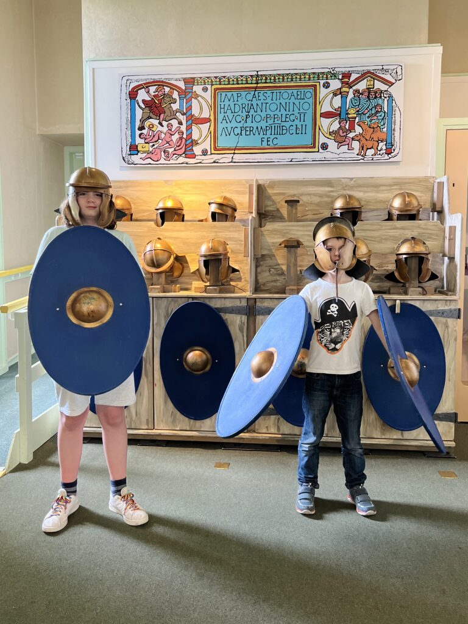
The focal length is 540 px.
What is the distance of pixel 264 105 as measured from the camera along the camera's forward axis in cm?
366

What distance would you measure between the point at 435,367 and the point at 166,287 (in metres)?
1.62

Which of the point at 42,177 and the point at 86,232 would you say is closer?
the point at 86,232

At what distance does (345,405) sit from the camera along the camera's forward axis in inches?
92.4

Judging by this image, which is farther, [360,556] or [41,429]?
[41,429]

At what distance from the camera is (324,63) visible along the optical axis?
3.59 m

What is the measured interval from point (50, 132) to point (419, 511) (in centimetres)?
510

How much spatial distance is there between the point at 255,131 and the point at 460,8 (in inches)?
88.1

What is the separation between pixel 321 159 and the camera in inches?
143

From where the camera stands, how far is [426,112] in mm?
3547

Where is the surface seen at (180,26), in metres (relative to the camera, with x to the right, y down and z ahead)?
(-0.38, -2.02, 3.79)

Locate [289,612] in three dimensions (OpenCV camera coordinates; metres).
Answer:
(0.18, 0.95, 1.69)

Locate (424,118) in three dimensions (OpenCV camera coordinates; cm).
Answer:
(126, -128, 355)

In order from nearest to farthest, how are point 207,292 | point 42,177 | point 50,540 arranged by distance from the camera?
point 50,540
point 207,292
point 42,177

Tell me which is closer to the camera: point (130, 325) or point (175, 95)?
point (130, 325)

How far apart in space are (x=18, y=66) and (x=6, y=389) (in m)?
3.11

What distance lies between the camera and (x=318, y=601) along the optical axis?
1.75 m

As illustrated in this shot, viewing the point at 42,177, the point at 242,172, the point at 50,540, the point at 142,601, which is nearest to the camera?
the point at 142,601

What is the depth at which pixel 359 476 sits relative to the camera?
240 cm

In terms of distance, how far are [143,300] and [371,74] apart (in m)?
2.47

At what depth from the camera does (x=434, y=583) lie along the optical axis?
185cm

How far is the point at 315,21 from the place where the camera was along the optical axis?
12.0 ft

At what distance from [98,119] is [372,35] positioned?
1973 millimetres
